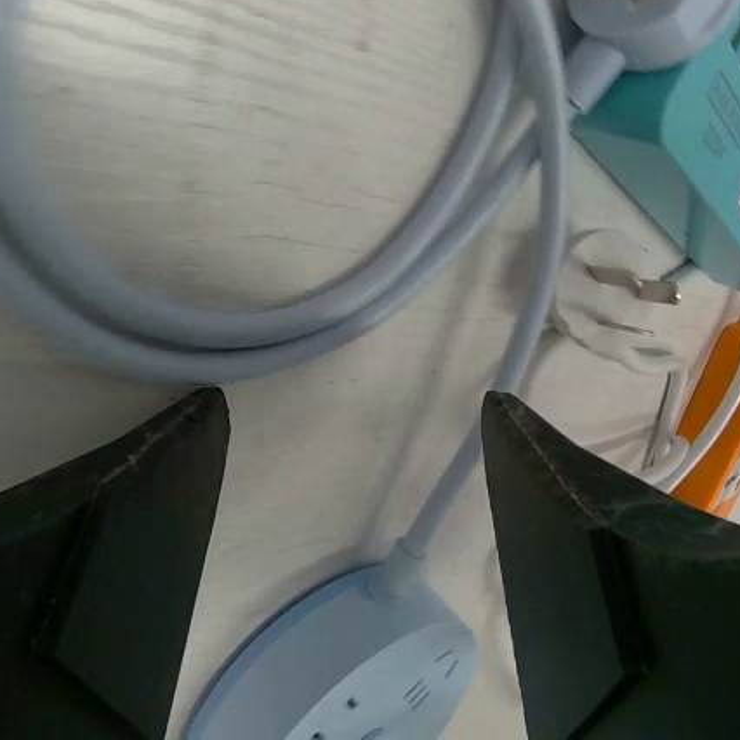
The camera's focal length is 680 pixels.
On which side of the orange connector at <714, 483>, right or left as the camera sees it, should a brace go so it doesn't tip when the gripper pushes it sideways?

right

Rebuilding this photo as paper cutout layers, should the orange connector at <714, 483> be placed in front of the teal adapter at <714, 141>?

no

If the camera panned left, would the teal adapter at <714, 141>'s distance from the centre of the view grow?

yes

